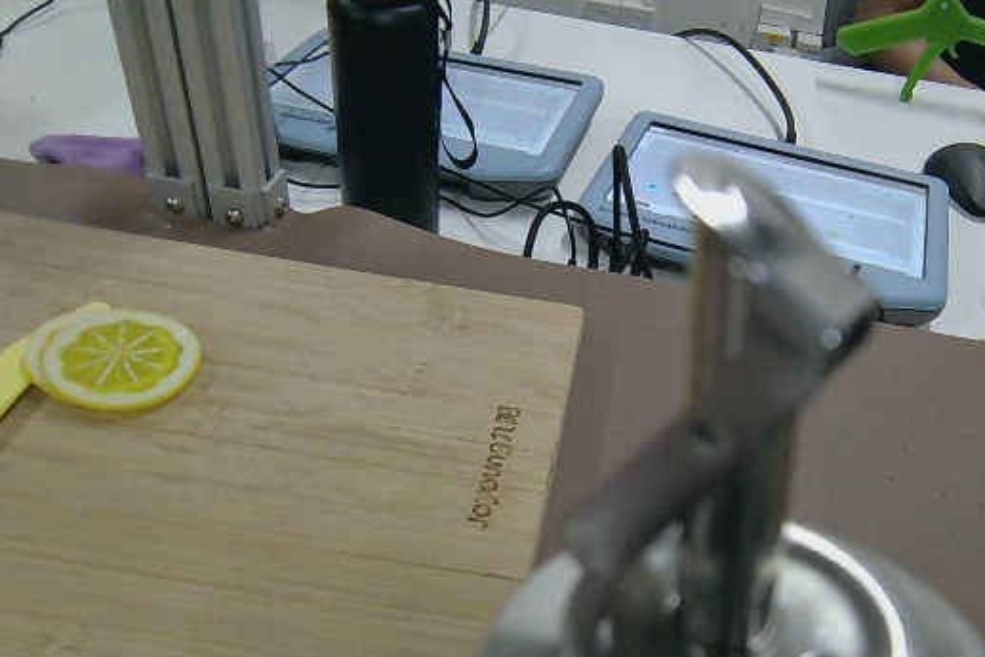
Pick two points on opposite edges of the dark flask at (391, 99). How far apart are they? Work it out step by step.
Physical size ≈ 6.7 cm
Edge pixels: (335, 101), (438, 99)
Size in pixels = √((438 - 335)² + (101 - 99)²) = 103 px
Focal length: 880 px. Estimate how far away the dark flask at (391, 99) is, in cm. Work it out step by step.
Depth = focal length × physical size / size in pixels = 880 × 6.7 / 103 = 57.2 cm
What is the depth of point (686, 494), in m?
0.147
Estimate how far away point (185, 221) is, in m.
0.477
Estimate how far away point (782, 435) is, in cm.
14.3
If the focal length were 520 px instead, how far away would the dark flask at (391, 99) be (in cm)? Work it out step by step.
Depth = focal length × physical size / size in pixels = 520 × 6.7 / 103 = 33.8 cm
